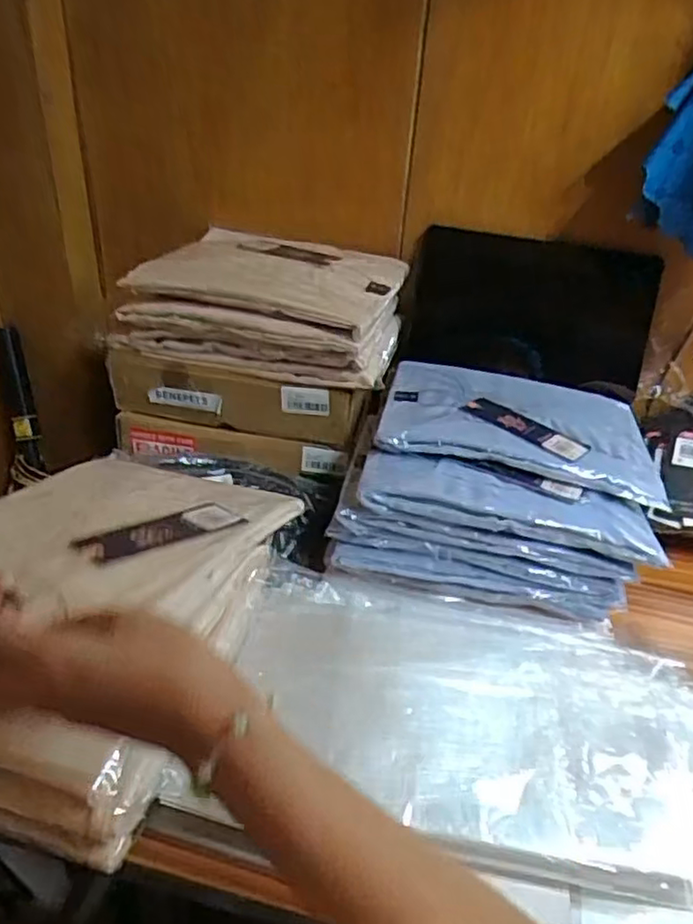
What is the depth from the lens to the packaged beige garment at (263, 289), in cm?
70.9
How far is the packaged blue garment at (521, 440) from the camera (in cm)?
65.0
